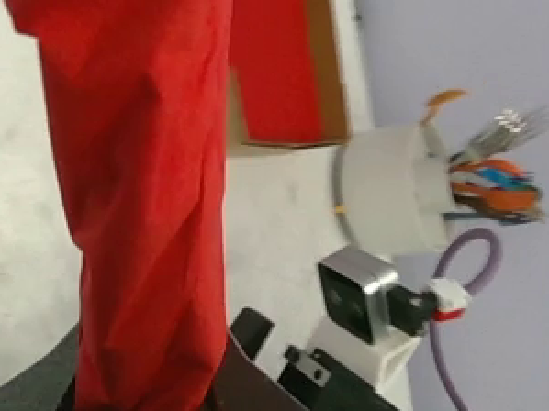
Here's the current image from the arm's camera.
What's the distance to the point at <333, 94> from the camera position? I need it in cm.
74.3 centimetres, roughly.
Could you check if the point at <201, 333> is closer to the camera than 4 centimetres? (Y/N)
N.
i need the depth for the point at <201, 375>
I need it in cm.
The camera is 8.5 centimetres from the point at <201, 375>.
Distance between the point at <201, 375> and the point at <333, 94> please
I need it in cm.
Best guess: 67.4 centimetres.
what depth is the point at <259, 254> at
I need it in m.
It's roughly 0.683 metres from the lens.
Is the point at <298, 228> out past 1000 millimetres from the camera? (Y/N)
N.
